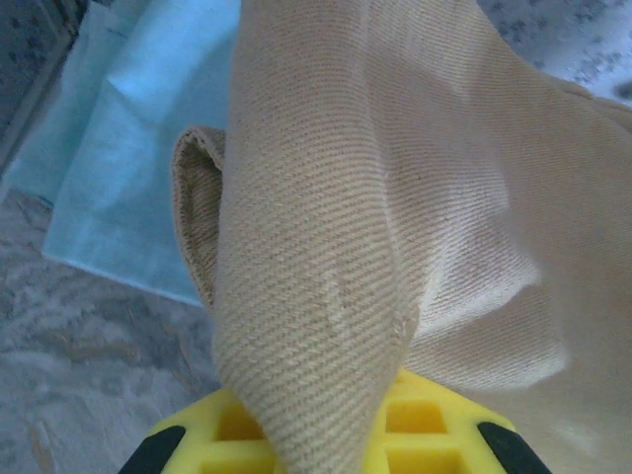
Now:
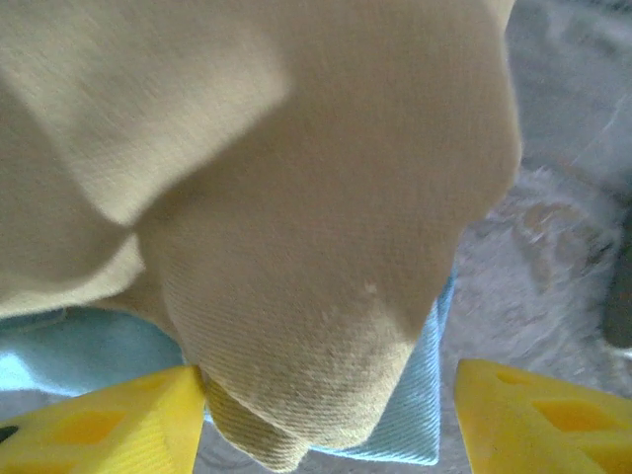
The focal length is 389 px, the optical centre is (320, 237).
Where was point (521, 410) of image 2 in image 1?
on the gripper
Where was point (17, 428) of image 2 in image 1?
on the gripper
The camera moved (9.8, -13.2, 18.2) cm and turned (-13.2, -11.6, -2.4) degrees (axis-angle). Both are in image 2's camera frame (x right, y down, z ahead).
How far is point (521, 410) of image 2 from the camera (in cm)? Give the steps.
In image 1: it moves with the camera, so can't triangulate
Depth ≈ 6.4 cm
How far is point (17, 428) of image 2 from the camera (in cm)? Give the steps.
In image 1: it moves with the camera, so can't triangulate
Depth ≈ 6.5 cm
